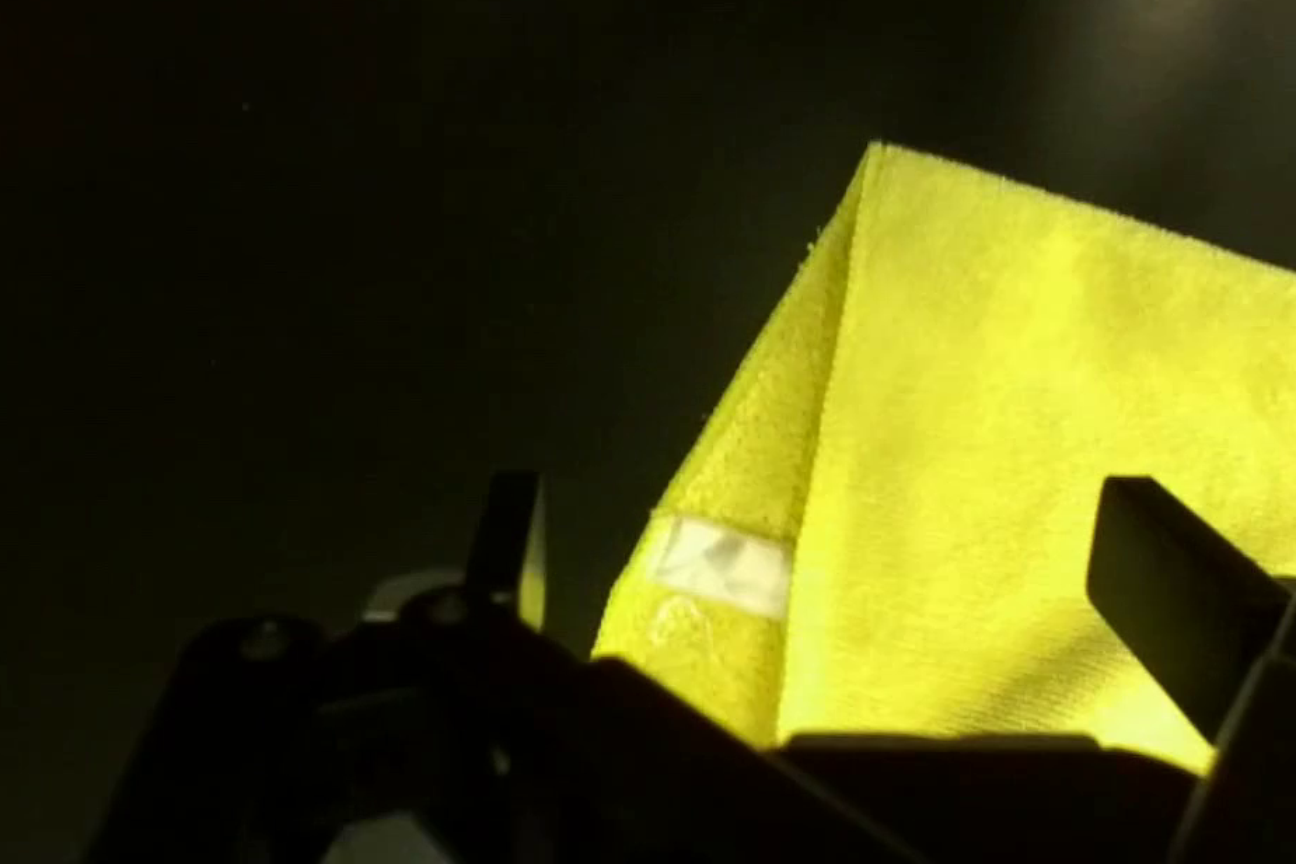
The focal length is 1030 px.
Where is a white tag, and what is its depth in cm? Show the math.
Location: (725, 565)
Endpoints: (658, 545), (788, 585)
Apparent span = √((788 - 658)² + (585 - 545)²) = 136 px
Real span ≈ 3.5 cm
Depth = focal length · real span / apparent span = 1030 · 3.5 / 136 = 26.5 cm
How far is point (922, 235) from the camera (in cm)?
26.2
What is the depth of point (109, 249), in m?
0.33
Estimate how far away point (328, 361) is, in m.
0.31
